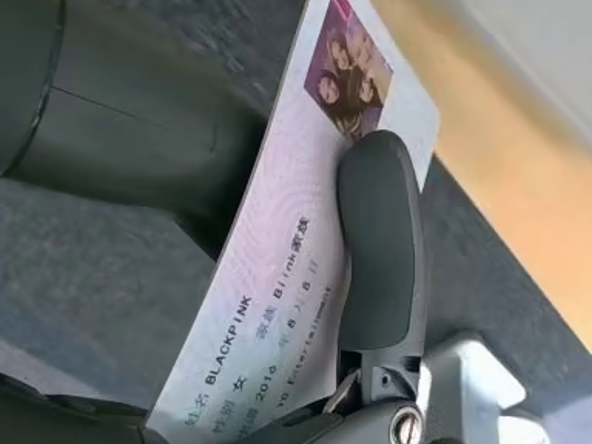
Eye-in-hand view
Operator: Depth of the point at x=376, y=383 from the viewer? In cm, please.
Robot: I'd estimate 12.4 centimeters.
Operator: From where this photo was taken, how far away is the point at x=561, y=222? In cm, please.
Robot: 25.0 centimeters or so.
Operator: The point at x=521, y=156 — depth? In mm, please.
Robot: It's roughly 231 millimeters from the lens.
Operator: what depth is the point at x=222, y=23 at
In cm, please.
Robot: It's 91.6 centimeters away.
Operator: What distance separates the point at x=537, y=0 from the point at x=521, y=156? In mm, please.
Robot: My estimate is 75 millimeters.
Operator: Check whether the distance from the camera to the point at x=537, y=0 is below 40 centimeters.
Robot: yep
